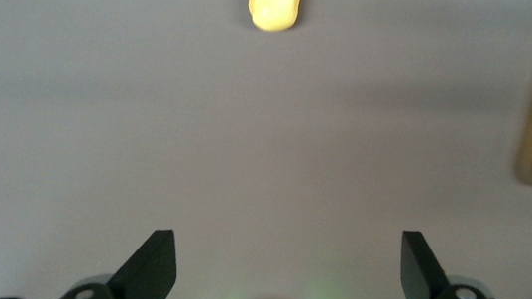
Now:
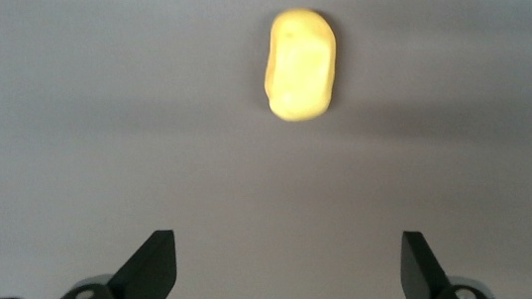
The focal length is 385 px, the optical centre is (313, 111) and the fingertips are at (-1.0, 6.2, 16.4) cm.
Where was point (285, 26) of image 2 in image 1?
out of view
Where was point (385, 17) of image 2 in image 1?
out of view
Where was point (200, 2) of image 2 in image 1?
out of view
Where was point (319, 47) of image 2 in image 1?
out of view
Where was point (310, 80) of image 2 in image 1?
out of view
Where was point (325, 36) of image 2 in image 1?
out of view
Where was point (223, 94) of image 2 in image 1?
[216, 15]
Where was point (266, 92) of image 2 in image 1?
[250, 9]
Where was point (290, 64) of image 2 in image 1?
out of view
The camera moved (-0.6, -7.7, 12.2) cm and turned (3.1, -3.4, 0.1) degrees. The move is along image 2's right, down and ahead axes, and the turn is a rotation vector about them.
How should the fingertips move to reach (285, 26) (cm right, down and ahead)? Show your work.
Match in image 1: out of view, so can't triangulate
Estimated depth ≈ 30.0 cm
Right of the camera = (x - centre x) * depth / focal length = (285 - 313) * 30.0 / 385 = -2.2 cm
Down from the camera = (y - centre y) * depth / focal length = (26 - 111) * 30.0 / 385 = -6.6 cm
From the fingertips = (right, down, depth) - fingertips = (-2.2, -6.6, 30.0) - (-1.0, 6.2, 16.4) = (-1.2, -12.8, 13.6) cm
Between the fingers? no
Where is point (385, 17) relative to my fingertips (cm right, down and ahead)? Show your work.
Match in image 1: out of view, so can't triangulate
Estimated depth ≈ 32.8 cm
Right of the camera = (x - centre x) * depth / focal length = (385 - 313) * 32.8 / 385 = 6.1 cm
Down from the camera = (y - centre y) * depth / focal length = (17 - 111) * 32.8 / 385 = -8.0 cm
From the fingertips = (right, down, depth) - fingertips = (6.1, -8.0, 32.8) - (-1.0, 6.2, 16.4) = (7.1, -14.2, 16.4) cm
Between the fingers? no
